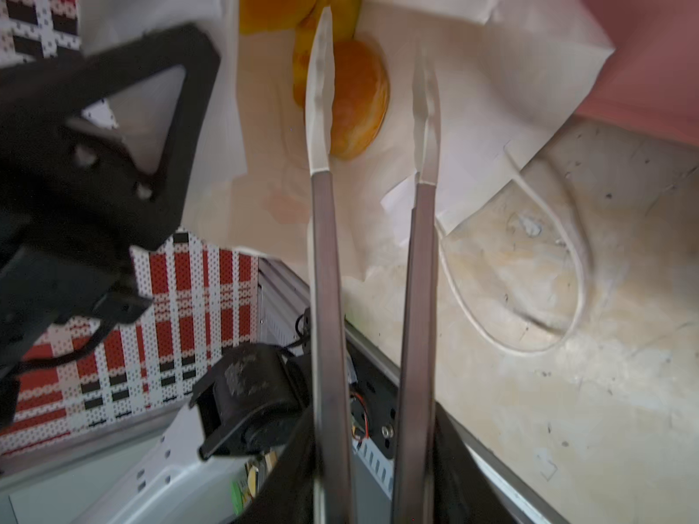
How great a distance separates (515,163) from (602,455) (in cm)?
16.4

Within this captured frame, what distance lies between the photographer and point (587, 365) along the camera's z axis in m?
0.16

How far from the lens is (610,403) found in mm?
149

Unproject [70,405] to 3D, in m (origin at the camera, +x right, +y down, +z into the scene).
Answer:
(-0.436, 0.210, 0.500)

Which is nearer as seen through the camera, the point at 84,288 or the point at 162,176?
the point at 84,288

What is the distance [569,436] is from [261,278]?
518mm

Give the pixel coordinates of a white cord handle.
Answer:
[580,289]

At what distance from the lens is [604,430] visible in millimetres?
153

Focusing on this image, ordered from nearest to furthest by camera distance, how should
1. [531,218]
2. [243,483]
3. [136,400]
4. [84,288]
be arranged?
[243,483]
[84,288]
[531,218]
[136,400]

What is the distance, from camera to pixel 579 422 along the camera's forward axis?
0.534 ft

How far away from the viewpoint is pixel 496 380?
20.4cm

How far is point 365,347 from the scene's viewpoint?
1.051ft

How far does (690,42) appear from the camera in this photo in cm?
11.1

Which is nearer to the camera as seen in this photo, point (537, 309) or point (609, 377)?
point (609, 377)

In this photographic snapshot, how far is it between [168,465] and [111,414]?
370mm

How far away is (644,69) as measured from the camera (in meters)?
0.12

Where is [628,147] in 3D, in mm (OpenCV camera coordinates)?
(136, -52, 133)

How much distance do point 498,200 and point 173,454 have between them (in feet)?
1.10
